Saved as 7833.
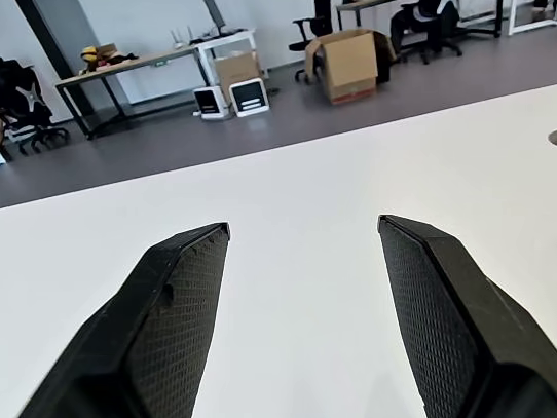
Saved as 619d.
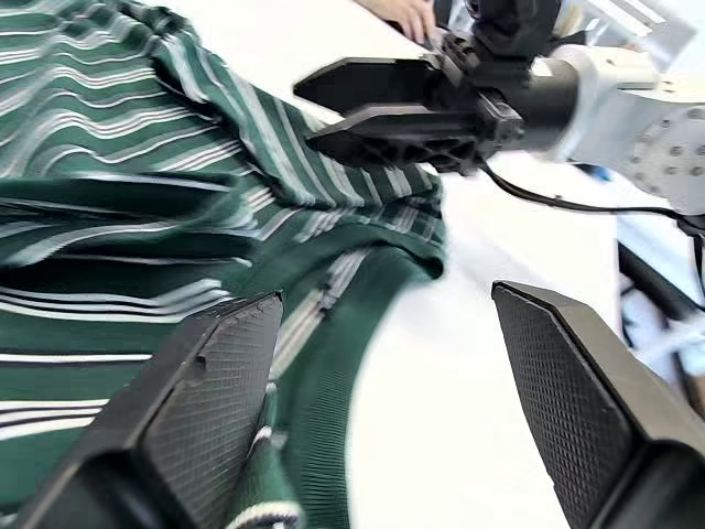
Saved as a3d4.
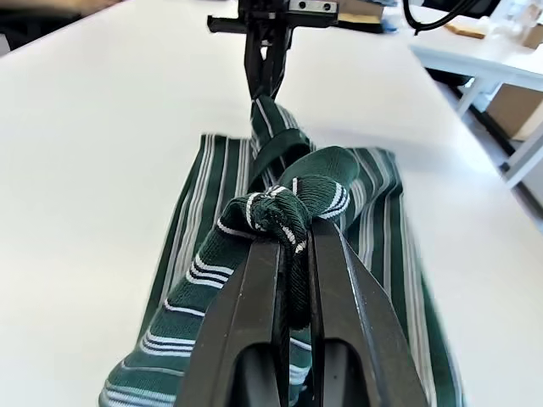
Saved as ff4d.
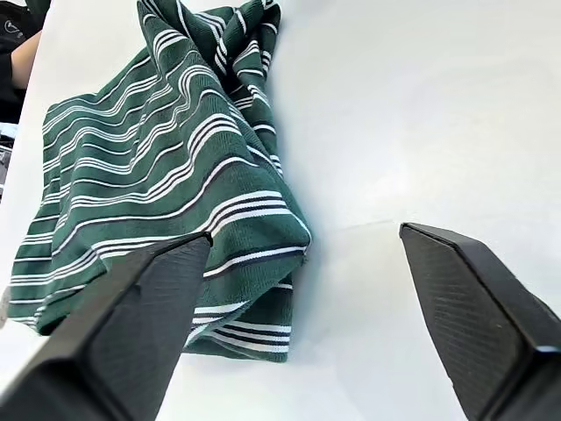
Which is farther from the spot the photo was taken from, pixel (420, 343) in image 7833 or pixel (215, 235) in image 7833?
Pixel (215, 235) in image 7833, by depth.

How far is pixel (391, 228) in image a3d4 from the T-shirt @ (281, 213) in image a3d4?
Straight line: 190 mm.

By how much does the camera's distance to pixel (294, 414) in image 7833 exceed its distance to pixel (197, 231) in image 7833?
Pixel (294, 414) in image 7833 is 70 mm farther back.

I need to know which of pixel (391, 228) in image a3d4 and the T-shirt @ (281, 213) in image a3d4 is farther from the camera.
Pixel (391, 228) in image a3d4, it's more distant.

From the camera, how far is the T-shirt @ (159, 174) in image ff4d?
Roughly 185 mm.

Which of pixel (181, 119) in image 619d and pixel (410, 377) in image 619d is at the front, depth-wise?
Pixel (410, 377) in image 619d sits closer.

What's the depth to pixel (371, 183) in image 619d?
About 228 mm.

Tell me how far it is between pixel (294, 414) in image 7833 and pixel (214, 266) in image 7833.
It comes to 117 mm.

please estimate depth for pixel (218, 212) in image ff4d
129 mm, roughly.

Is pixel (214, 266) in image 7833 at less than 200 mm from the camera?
Yes

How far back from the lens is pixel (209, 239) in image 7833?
Its depth is about 89 mm.

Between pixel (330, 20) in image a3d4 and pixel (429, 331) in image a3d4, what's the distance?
Just about 274 mm.

